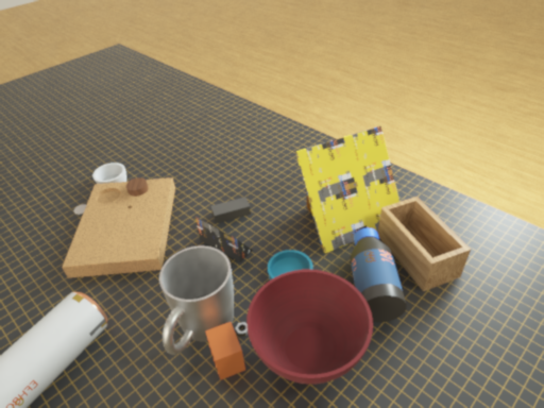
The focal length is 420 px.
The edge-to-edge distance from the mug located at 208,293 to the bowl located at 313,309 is 2.5 cm.
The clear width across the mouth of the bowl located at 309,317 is 11.3 cm.
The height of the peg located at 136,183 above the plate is 1.1 cm.
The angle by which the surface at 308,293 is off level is 60 deg.
